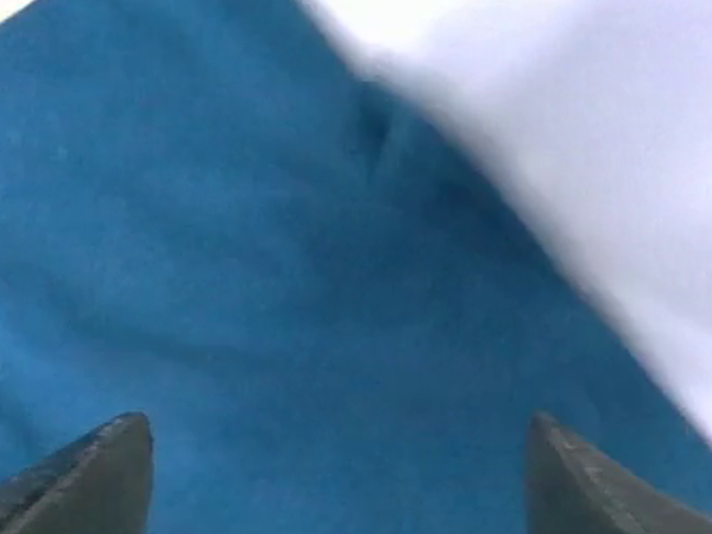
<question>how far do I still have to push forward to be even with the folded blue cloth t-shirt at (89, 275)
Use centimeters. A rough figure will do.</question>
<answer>8</answer>
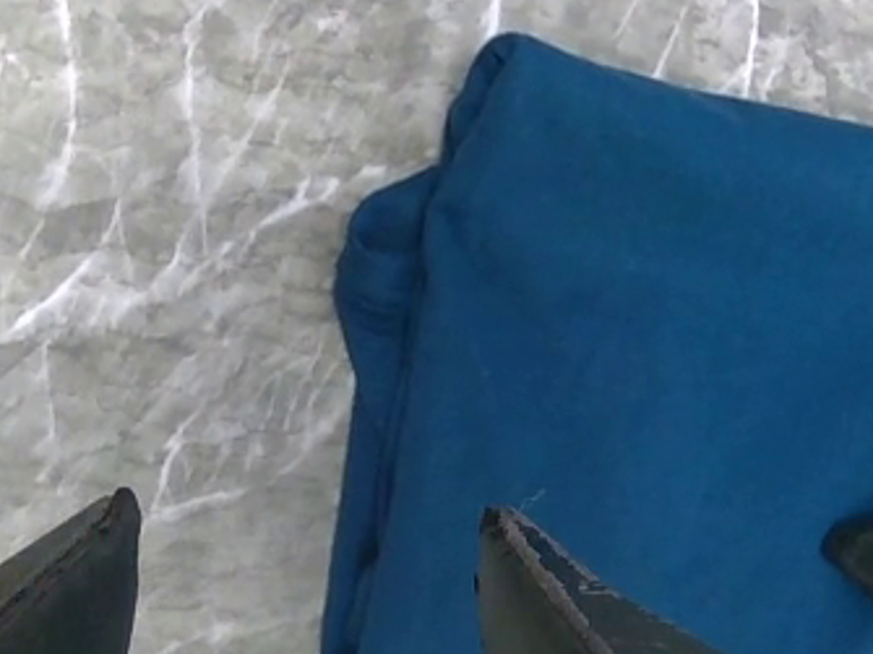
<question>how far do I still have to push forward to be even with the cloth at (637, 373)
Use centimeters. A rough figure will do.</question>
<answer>13</answer>
